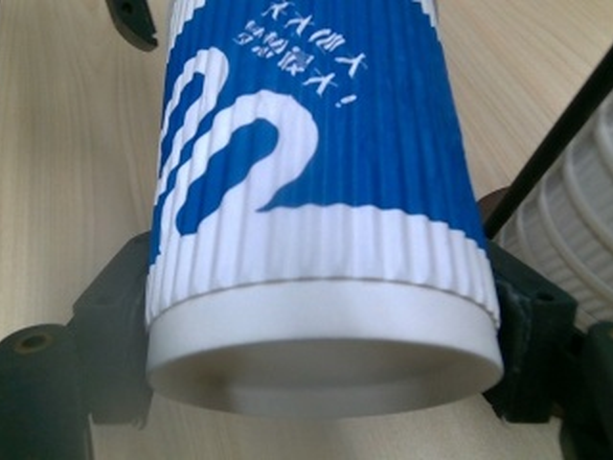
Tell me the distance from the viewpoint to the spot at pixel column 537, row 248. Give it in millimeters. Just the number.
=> 145
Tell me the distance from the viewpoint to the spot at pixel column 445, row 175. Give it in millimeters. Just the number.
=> 68
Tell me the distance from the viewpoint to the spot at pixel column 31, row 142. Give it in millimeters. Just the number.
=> 224
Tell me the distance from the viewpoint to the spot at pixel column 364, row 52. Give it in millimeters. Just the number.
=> 68
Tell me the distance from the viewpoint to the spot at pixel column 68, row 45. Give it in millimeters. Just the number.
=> 273
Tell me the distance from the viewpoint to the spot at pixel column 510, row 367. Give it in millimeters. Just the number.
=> 76
